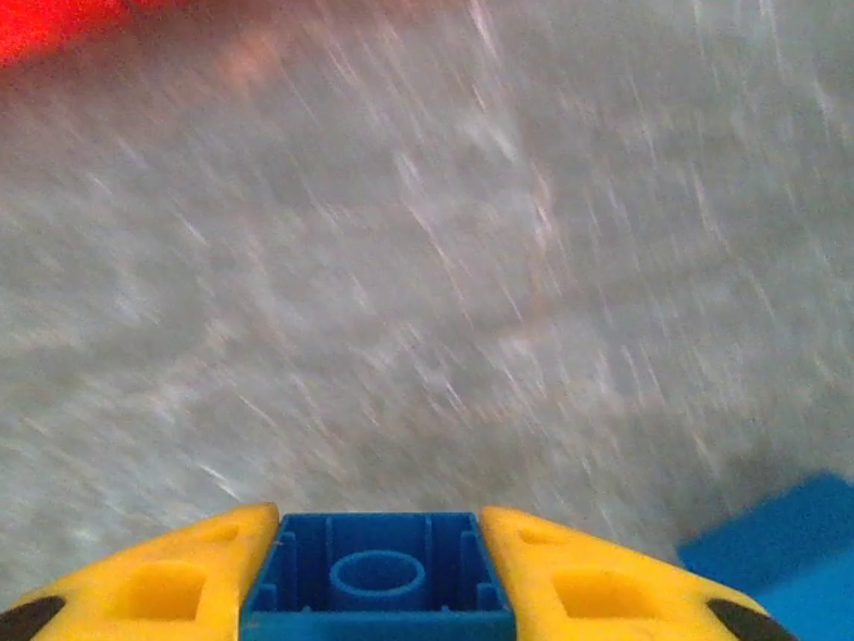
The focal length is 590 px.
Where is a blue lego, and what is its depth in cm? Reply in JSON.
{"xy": [362, 596], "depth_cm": 6.9}
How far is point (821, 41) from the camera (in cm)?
14.1
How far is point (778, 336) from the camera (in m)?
0.137
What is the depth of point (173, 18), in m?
0.157
